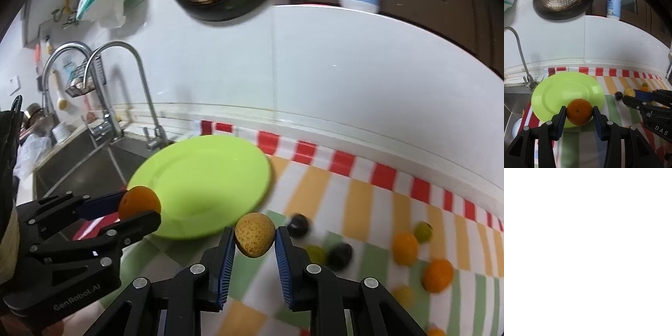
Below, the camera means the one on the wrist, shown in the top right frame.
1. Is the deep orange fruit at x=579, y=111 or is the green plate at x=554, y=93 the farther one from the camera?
The green plate
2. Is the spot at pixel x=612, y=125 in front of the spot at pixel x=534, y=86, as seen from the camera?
Yes
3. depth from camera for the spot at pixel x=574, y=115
10.2 cm
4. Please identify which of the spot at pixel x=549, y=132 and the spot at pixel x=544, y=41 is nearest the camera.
The spot at pixel x=549, y=132
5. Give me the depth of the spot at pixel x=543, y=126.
6.3 cm
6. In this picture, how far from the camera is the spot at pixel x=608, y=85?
29.4 cm
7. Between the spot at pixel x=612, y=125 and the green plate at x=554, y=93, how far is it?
21.0 cm
